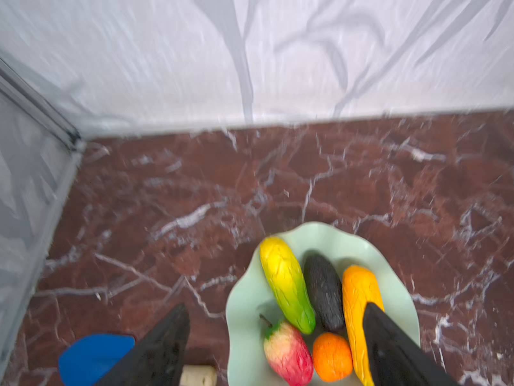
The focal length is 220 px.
fingertips to the red fruit at (288, 355) under 0.1 m?
A. No B. Yes
-> A.
Left/right offset of the avocado at (322, 280) with respect to the end effector?
A. 0.064 m to the left B. 0.064 m to the right
-> B.
Work out how much the end effector should move sideways and vertically to point at the small orange at (333, 363).
A. 0.069 m to the right; 0.192 m up B. 0.069 m to the left; 0.192 m down C. 0.069 m to the right; 0.192 m down D. 0.069 m to the left; 0.192 m up
-> C.
fingertips to the small orange at (333, 363), forward component along the gripper's pointing direction only?
A. 0.079 m B. 0.021 m C. 0.041 m D. 0.011 m
-> A.
How far in the gripper's pointing direction does the avocado at (322, 280) lie beyond the fingertips?
A. 0.143 m B. 0.040 m C. 0.021 m D. 0.075 m
-> A.
